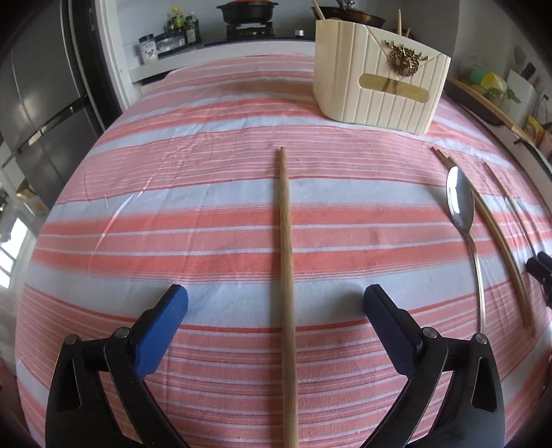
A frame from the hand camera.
* **point 432,308 observed depth:** 9.6 cm
* **point 422,321 range from camera:** 9.3 cm
* **point 198,341 / point 422,321 distance:** 12.4 cm
* **depth at point 352,400:** 7.2 cm
* **camera depth of point 198,341:** 9.2 cm
